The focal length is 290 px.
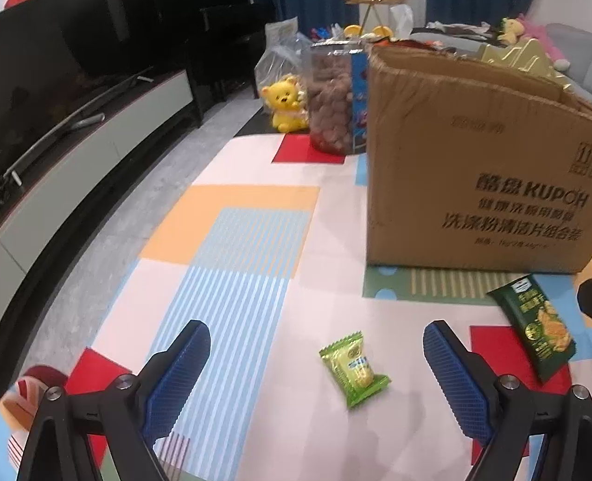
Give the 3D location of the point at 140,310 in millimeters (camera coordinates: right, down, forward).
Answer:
(-141, 62, 225)

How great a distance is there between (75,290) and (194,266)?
918 millimetres

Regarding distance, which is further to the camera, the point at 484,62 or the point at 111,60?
the point at 111,60

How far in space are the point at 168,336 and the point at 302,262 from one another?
0.129m

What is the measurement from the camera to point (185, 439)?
0.147 meters

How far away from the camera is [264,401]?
164mm

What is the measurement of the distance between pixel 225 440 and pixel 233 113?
183.8 centimetres

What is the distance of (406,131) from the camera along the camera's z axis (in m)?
0.138

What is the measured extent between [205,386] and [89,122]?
1.257 meters

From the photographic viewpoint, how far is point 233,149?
40.9 centimetres

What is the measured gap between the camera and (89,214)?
3.364 feet

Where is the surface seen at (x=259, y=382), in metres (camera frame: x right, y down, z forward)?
(-0.026, 0.095, 0.174)

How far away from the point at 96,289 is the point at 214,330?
0.861 meters

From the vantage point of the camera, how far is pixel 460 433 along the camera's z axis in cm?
12.5

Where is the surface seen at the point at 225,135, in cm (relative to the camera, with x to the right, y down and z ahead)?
(-38.3, -56.2, 143.6)

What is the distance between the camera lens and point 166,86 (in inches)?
47.97

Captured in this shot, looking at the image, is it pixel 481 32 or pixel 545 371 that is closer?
pixel 545 371

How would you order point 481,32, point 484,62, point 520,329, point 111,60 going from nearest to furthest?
point 520,329 → point 484,62 → point 111,60 → point 481,32

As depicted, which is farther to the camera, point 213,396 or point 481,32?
point 481,32

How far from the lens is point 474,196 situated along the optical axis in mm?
154

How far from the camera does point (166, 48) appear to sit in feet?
4.205

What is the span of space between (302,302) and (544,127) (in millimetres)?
207

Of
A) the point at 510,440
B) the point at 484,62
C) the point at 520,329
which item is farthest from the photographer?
the point at 484,62
